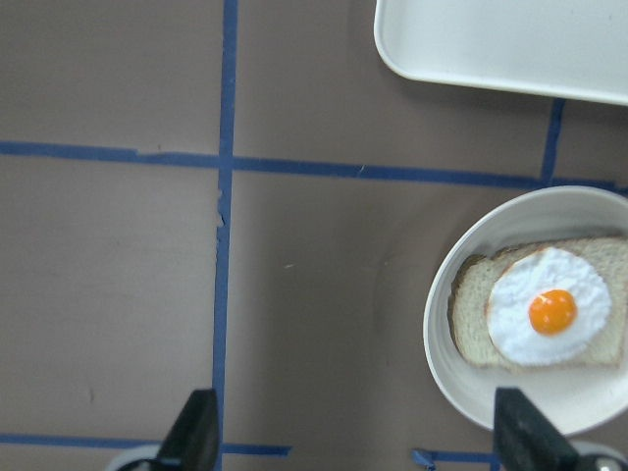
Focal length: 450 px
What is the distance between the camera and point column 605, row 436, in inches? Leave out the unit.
15.4
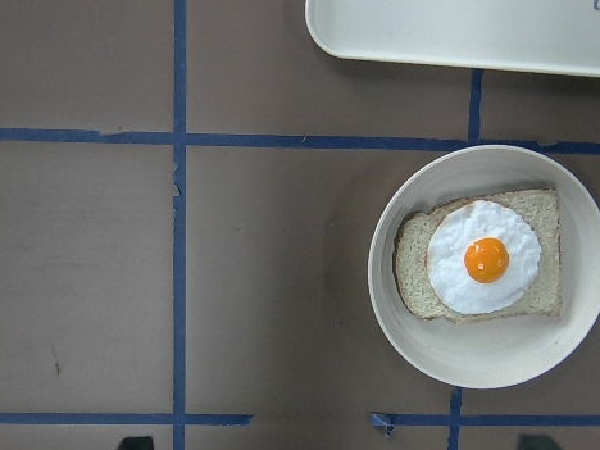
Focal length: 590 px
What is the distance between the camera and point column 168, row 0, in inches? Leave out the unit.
18.4
